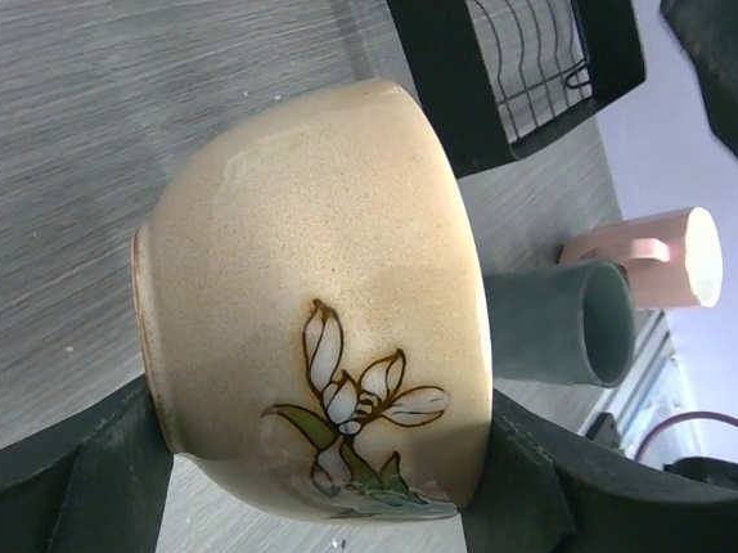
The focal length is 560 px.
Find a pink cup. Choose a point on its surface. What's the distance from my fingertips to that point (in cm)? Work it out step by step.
Where the fingertips would meet: pixel (310, 379), depth ≈ 14.9 cm
Pink cup: pixel (662, 244), depth ≈ 42.2 cm
Ahead = object depth − fingertip depth = 42.2 − 14.9 = 27.3 cm
Right of the fingertips ≈ 26.5 cm
Down from the fingertips ≈ -7.0 cm
Distance = √(ahead² + right² + down²) = √(27.3² + 26.5² + (-7.0)²) = 38.7 cm
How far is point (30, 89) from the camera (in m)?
0.23
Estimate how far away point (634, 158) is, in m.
0.62
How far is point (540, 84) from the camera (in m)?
0.47
